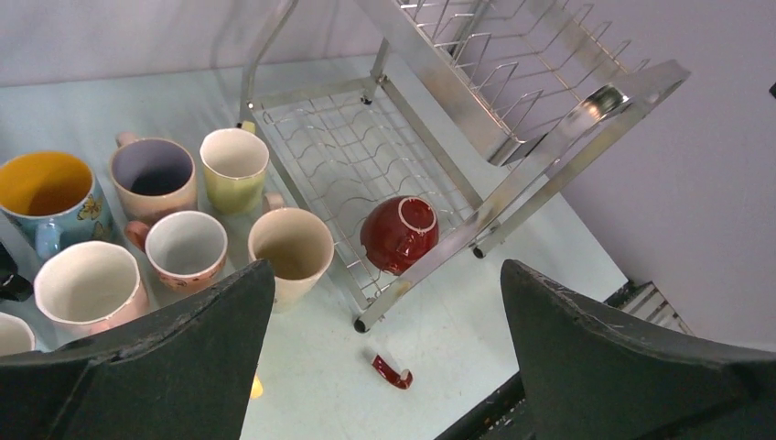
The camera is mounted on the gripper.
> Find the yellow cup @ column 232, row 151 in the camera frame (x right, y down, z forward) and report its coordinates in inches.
-8.3, -3.7, 20.6
